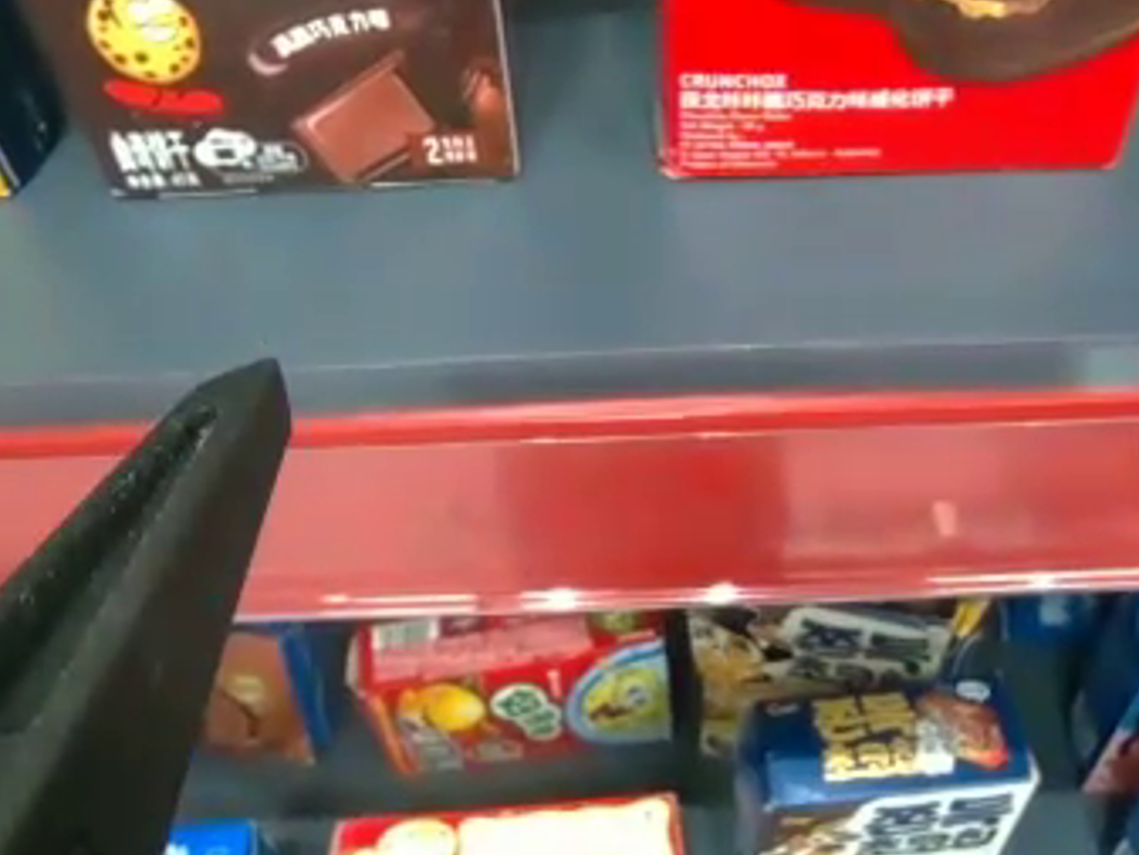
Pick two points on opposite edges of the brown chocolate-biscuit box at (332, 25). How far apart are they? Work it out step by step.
True size ≈ 9.6 cm
Edges: (28, 25), (501, 25)
Size in the image = 501 − 28 = 473 px
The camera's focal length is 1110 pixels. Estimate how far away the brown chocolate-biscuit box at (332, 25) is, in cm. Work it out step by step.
Distance = focal length × true size / size in the image = 1110 × 9.6 / 473 = 22.5 cm
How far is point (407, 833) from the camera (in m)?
0.49
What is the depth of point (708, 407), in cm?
20.8
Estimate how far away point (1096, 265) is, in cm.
22.7
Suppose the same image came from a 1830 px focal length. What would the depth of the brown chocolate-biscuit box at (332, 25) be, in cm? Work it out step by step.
Distance = focal length × true size / size in the image = 1830 × 9.6 / 473 = 37.1 cm
